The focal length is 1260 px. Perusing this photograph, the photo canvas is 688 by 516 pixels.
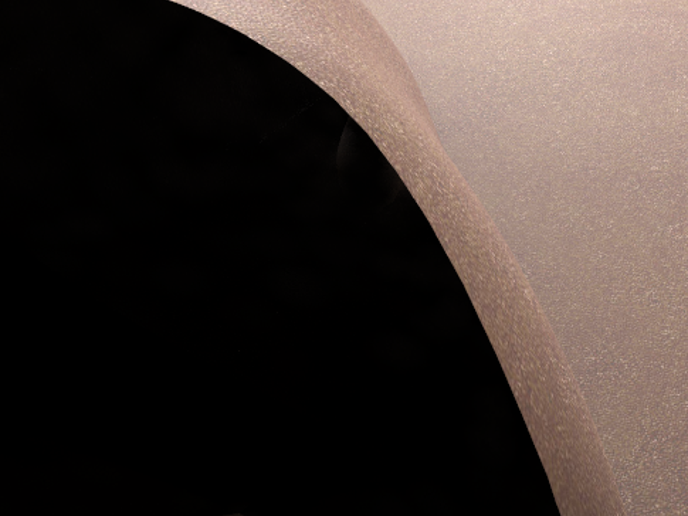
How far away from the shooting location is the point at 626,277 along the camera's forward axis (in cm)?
117

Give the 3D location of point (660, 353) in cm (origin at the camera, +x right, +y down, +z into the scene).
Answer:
(27, 8, 111)

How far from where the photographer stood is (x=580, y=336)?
1.12 m

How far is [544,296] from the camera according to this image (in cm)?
115

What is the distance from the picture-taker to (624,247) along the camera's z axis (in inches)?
47.3

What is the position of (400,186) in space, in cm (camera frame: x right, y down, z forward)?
(6, -7, 126)

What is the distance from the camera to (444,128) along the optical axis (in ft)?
4.39

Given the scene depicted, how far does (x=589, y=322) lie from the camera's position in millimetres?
1134

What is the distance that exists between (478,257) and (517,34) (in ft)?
2.10

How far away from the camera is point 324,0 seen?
1.05 metres

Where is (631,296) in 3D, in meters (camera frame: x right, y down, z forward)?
(0.26, 0.03, 1.16)

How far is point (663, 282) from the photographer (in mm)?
1170

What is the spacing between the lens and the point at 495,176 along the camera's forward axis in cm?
127
